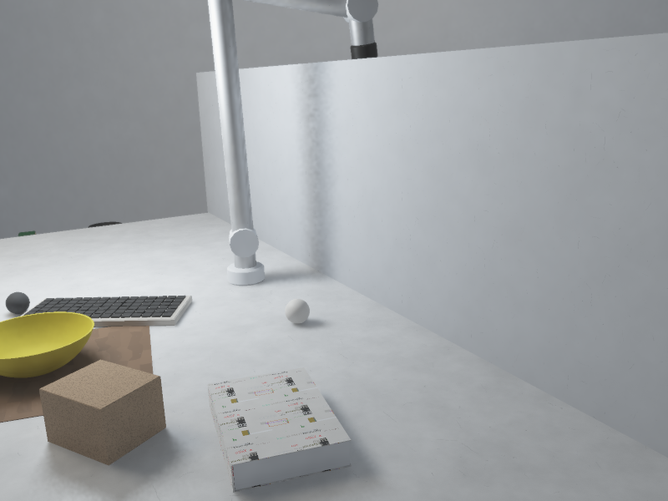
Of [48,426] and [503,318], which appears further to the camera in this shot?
[503,318]

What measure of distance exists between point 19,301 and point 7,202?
12.051 feet

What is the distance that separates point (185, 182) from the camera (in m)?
3.74

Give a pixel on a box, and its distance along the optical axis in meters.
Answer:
[103, 410], 0.708 meters

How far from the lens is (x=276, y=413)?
29.92 inches

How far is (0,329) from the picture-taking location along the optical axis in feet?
3.35

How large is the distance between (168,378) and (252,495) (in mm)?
322

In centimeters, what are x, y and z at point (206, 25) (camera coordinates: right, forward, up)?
(-69.6, 341.5, 123.0)

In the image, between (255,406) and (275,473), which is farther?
(255,406)

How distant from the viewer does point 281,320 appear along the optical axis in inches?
45.27

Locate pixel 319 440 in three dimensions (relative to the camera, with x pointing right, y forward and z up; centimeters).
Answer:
(-1.6, 70.1, -21.3)

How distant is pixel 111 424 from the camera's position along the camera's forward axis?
720 mm

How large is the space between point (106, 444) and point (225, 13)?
2.786 feet

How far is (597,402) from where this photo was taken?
0.78 meters

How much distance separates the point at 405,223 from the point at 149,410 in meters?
0.54

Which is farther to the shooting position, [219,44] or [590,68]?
[219,44]

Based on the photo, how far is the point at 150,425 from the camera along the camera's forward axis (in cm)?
77.5

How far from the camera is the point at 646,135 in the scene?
671 millimetres

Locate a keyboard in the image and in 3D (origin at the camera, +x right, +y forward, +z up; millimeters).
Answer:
[119,309], at (-405, 1182, -111)
